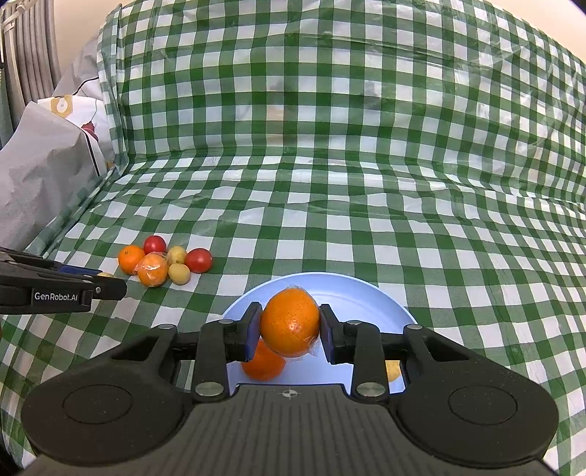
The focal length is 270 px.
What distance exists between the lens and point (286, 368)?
0.229 metres

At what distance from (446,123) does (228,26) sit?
18.59 inches

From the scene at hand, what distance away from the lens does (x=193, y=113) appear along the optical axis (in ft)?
1.602

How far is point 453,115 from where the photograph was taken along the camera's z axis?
43.2 centimetres

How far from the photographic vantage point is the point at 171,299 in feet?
0.957

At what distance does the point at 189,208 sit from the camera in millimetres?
406

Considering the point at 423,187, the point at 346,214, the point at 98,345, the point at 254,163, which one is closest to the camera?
the point at 98,345

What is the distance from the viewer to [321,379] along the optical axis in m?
0.222

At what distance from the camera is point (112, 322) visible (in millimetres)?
259

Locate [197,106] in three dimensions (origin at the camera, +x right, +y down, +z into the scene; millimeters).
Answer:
(-188, -282, 480)

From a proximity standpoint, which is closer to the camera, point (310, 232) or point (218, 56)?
point (310, 232)

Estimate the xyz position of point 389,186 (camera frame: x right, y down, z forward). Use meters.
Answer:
(0.169, -0.102, 0.441)

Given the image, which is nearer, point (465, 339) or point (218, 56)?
point (465, 339)

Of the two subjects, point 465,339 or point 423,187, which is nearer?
point 465,339

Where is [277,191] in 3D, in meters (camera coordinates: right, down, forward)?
(-0.020, -0.088, 0.442)

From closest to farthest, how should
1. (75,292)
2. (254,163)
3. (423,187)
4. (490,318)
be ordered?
(75,292), (490,318), (423,187), (254,163)

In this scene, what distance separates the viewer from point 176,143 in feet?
1.712

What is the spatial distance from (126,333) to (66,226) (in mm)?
273

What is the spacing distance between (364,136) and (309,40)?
217 millimetres

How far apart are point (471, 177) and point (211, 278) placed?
54.1 centimetres

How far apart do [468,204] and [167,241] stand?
0.496 metres

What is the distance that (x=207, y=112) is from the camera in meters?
0.488

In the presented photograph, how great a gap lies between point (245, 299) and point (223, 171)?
0.301 m
